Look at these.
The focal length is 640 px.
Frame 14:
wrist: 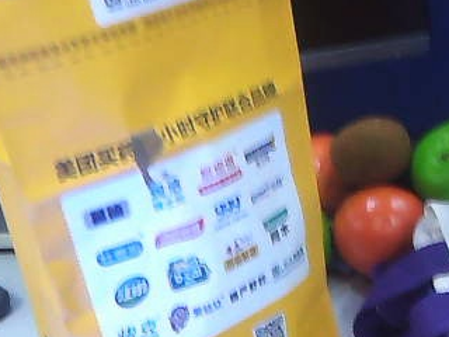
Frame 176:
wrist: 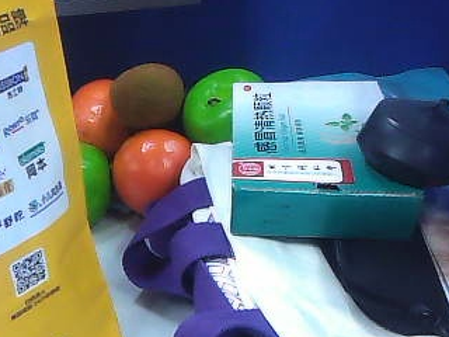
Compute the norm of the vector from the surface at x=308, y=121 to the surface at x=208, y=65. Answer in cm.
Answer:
Roughly 29.6 cm.
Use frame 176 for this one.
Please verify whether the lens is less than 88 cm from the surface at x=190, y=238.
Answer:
Yes.
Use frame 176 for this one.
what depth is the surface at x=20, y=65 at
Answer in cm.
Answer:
Roughly 27.7 cm.
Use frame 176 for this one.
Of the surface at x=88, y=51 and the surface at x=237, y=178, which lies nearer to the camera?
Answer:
The surface at x=237, y=178.
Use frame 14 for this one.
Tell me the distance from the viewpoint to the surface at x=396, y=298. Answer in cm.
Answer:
Roughly 42.7 cm.
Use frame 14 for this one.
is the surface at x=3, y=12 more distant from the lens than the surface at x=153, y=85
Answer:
No.
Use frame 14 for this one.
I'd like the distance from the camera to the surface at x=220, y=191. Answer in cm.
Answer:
Roughly 28.1 cm.
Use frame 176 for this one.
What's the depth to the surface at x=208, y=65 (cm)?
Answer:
Roughly 71.7 cm.
